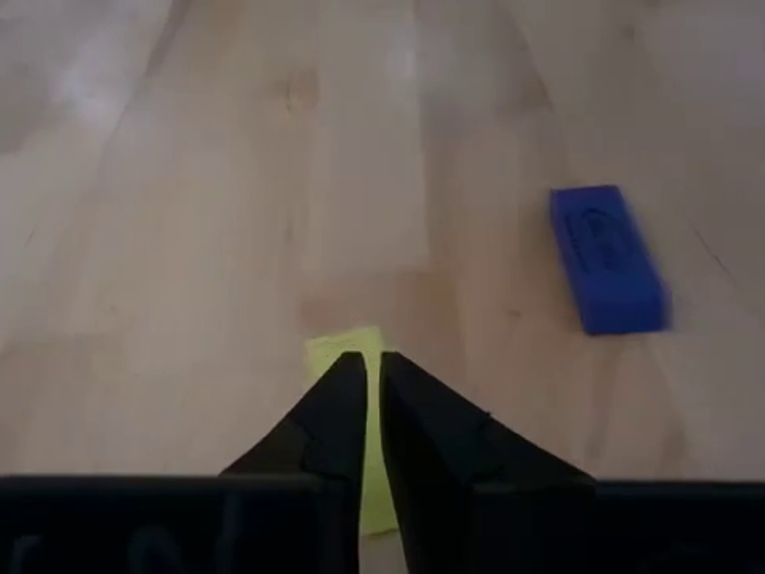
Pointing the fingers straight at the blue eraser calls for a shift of 0.065 m right and 0.009 m up.
